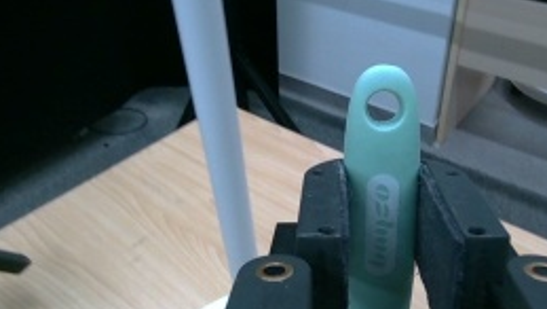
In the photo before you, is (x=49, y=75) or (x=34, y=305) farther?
(x=49, y=75)

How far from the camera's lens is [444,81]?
1541 millimetres

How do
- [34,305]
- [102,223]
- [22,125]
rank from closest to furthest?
[34,305] < [102,223] < [22,125]

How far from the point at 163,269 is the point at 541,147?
1.610m

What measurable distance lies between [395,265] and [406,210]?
15 mm

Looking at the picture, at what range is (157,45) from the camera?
172.9 cm

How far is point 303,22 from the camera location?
180.4 cm

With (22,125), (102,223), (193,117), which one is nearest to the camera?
(102,223)

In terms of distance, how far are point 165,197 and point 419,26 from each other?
116.6 centimetres

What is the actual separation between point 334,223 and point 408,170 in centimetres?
2.7

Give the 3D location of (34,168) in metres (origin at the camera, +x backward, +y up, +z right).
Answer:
(-1.705, -0.050, -0.807)

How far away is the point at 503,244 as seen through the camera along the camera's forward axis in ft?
0.227

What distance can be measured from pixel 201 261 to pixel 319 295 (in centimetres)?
46.1

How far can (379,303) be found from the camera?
0.113 m

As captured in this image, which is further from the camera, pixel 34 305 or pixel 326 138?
pixel 326 138

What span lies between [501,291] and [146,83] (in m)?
1.775

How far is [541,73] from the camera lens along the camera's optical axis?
4.291 ft

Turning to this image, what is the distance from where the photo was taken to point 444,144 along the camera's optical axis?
5.559ft

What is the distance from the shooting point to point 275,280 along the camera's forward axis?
67 millimetres

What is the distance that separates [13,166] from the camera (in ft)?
4.950

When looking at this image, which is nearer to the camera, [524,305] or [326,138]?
[524,305]

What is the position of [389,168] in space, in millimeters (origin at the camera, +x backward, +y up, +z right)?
(-94, -3, 25)

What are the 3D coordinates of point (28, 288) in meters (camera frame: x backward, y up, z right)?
(-0.512, -0.140, -0.251)
